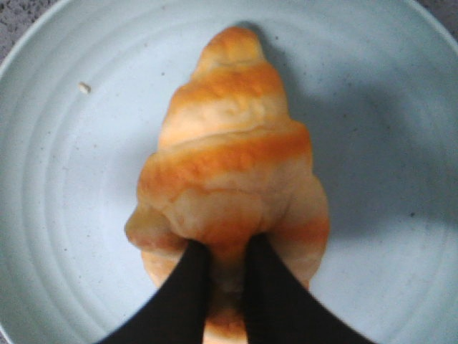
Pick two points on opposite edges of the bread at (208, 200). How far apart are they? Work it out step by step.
Real size ≈ 7.1 cm
Opposite edges: (133, 243), (311, 142)
Apparent size = √((311 − 133)² + (243 − 142)²) = 205 px
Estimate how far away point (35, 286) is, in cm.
15.4
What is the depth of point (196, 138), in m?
0.116
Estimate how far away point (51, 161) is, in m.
0.150
